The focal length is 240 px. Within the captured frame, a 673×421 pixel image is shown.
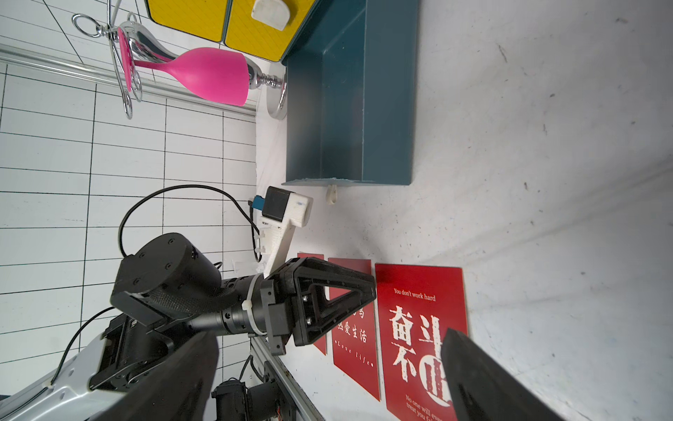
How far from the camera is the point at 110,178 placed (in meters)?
0.665

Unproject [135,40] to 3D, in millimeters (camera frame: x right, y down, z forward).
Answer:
(-329, -270, 400)

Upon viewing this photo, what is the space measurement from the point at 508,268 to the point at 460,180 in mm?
67

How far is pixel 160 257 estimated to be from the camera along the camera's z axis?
0.211m

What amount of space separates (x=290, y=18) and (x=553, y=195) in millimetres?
268

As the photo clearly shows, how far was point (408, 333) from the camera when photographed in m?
0.223

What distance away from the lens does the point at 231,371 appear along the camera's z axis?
0.767 m

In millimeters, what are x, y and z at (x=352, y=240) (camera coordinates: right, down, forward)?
(30, 36, 308)

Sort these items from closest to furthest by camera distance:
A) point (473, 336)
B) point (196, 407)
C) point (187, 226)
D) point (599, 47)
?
point (196, 407)
point (599, 47)
point (473, 336)
point (187, 226)

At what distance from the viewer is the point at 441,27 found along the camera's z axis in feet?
0.673

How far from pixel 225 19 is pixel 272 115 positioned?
0.322 metres

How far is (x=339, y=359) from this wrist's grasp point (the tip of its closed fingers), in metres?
0.267

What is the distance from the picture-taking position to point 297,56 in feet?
1.102

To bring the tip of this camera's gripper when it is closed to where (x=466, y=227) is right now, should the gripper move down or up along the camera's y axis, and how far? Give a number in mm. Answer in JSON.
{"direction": "up", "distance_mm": 38}

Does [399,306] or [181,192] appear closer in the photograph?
[399,306]

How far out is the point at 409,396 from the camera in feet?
0.718

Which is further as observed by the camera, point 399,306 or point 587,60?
point 399,306

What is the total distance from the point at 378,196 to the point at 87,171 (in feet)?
2.668

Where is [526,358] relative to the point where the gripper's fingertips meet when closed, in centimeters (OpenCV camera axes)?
(12.1, 3.4, 4.9)

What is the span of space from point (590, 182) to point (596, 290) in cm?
5.2

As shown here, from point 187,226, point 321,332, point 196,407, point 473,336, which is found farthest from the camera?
point 187,226

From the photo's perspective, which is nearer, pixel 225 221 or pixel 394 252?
pixel 394 252

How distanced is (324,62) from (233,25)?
14.1 cm

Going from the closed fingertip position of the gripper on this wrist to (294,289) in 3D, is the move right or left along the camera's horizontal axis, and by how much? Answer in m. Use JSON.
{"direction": "left", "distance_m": 0.033}

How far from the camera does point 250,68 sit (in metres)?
0.428

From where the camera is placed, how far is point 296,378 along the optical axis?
447 millimetres

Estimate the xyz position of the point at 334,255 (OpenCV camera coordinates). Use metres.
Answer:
(0.008, 0.061, 0.345)
